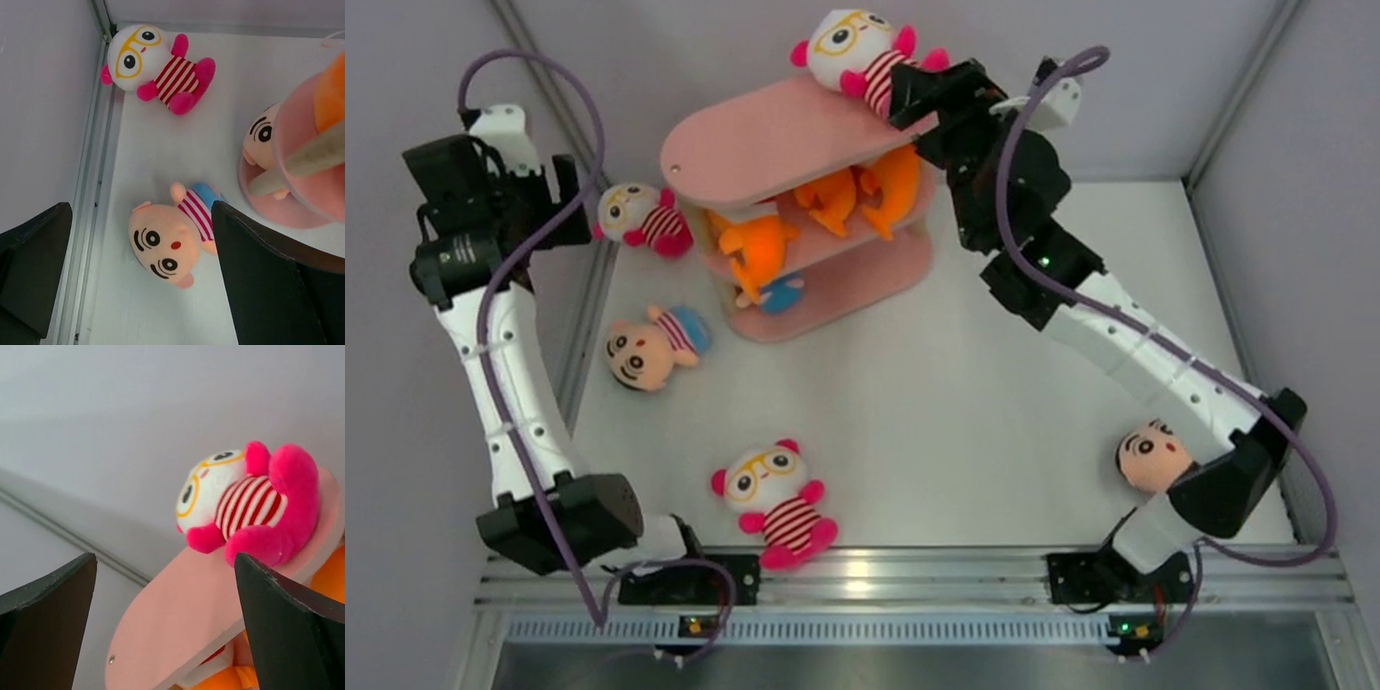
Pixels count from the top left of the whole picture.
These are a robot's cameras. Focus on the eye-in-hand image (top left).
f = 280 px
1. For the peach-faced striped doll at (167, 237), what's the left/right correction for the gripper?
3.9 cm to the right.
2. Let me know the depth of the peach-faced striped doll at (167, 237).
39.6 cm.
